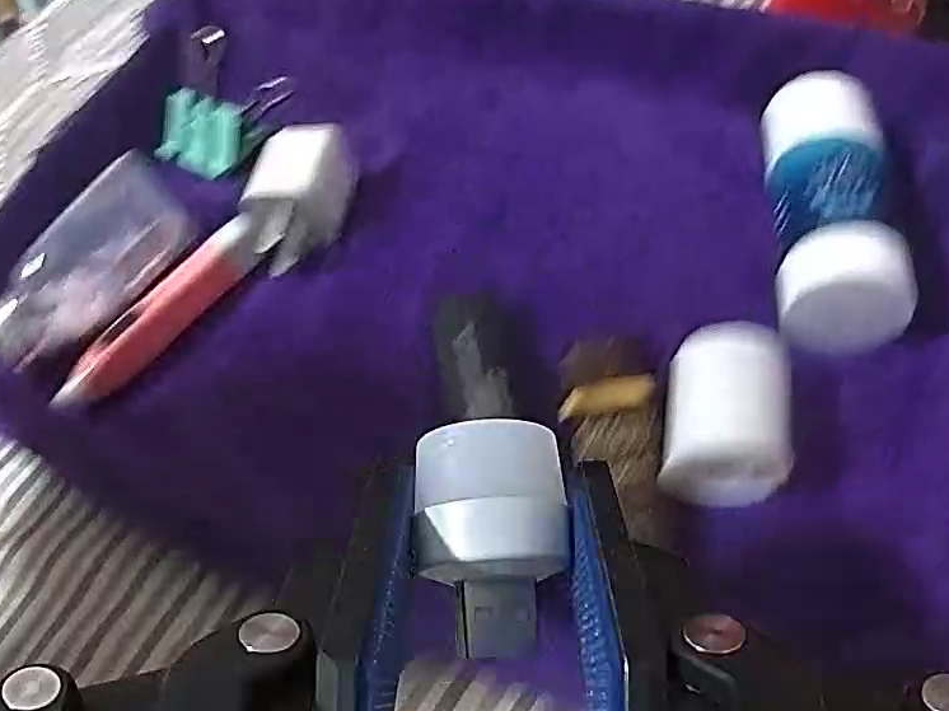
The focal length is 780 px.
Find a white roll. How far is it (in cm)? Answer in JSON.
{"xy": [727, 454], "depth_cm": 16.4}
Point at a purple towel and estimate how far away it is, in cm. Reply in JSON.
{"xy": [556, 150], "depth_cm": 26.1}
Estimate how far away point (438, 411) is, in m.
0.211
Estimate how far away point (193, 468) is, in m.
0.212
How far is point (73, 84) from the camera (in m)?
0.369
